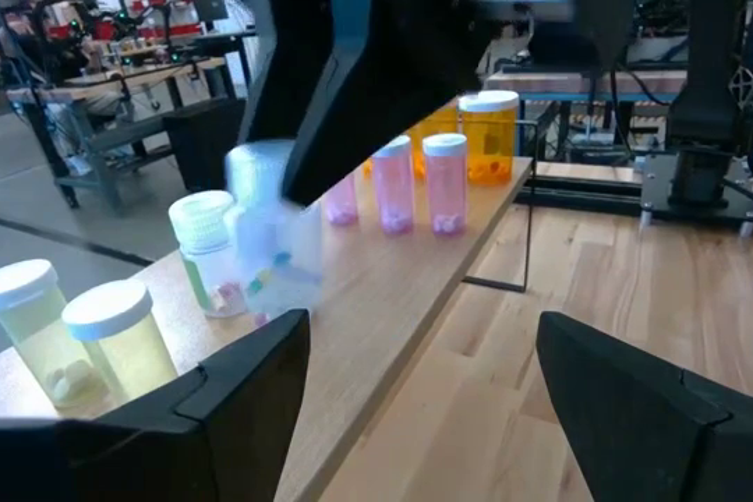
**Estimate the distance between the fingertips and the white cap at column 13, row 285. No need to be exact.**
6 inches

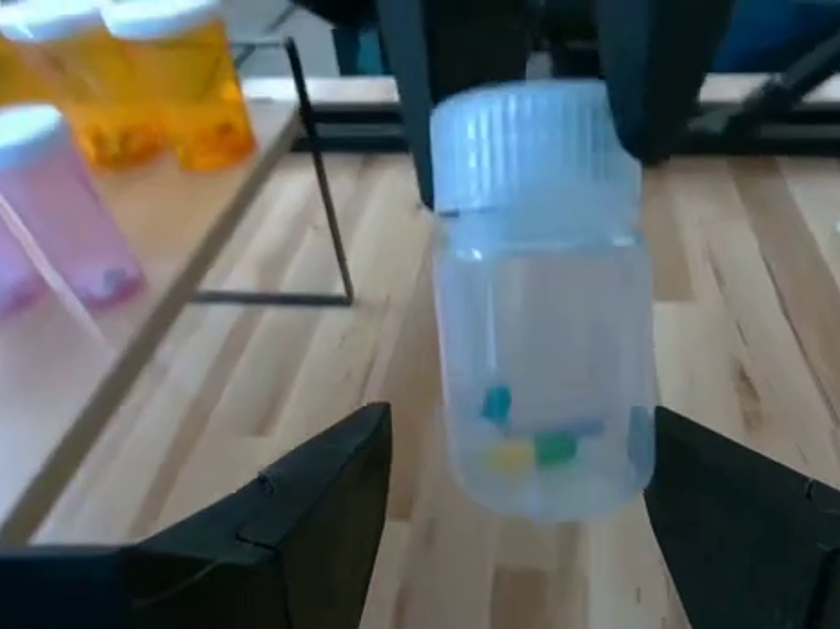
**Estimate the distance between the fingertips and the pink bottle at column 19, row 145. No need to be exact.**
7 inches

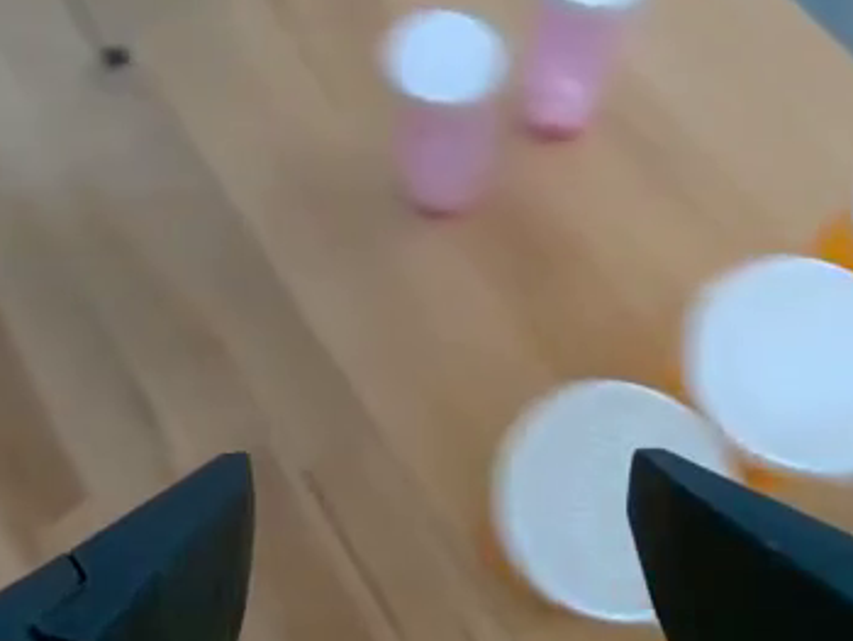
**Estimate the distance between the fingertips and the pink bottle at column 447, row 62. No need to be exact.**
5 inches

